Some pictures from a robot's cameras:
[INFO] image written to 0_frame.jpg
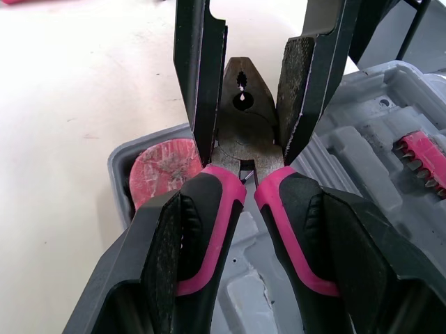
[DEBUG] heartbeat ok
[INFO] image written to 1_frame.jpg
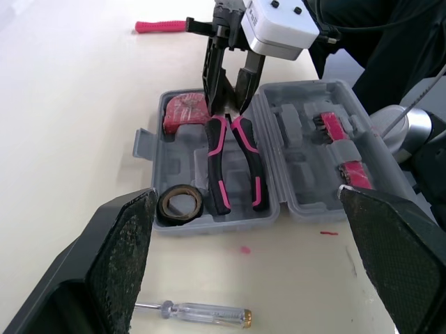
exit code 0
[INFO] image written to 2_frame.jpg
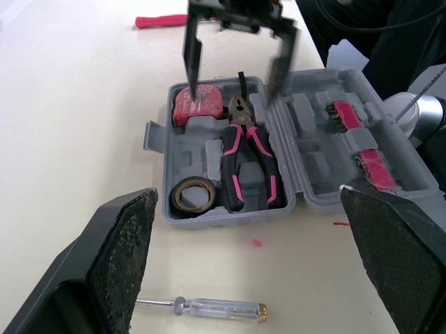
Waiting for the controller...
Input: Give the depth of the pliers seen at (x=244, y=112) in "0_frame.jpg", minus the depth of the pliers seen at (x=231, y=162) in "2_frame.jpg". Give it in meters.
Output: -0.157 meters
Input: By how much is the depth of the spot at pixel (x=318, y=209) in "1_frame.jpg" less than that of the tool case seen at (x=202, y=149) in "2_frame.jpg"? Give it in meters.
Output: 0.047 meters
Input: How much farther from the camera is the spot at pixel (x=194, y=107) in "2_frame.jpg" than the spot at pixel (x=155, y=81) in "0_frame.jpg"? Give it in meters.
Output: 0.067 meters
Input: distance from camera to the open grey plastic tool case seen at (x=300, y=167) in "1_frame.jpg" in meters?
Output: 0.285 meters
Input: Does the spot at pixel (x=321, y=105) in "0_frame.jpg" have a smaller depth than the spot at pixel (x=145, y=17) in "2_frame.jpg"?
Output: yes
